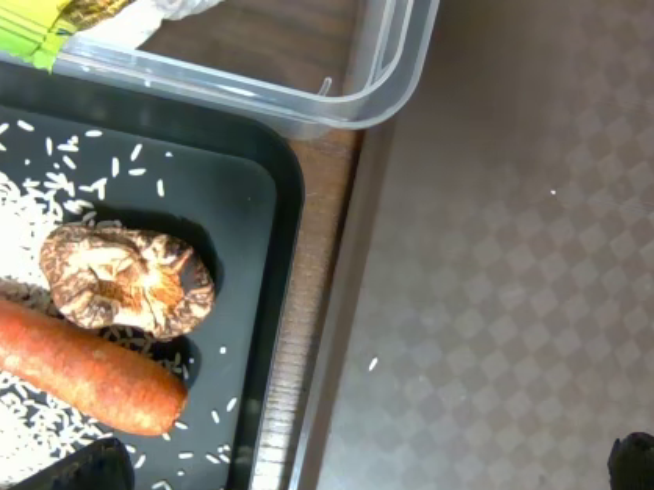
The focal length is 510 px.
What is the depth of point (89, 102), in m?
0.196
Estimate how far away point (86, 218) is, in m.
0.209
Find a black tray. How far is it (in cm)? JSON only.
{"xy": [229, 205], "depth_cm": 21.9}
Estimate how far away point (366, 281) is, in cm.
23.2
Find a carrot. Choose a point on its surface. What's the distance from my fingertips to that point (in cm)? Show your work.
Where the fingertips would meet: pixel (368, 462), depth ≈ 9.5 cm
Carrot: pixel (96, 374), depth ≈ 19.0 cm
Ahead = object depth - fingertip depth = 19.0 - 9.5 = 9.5 cm
Right of the fingertips ≈ -10.3 cm
Down from the fingertips ≈ 0.1 cm
Total distance = √(ahead² + right² + down²) = √(9.5² + (-10.3)² + 0.1²) = 14.0 cm
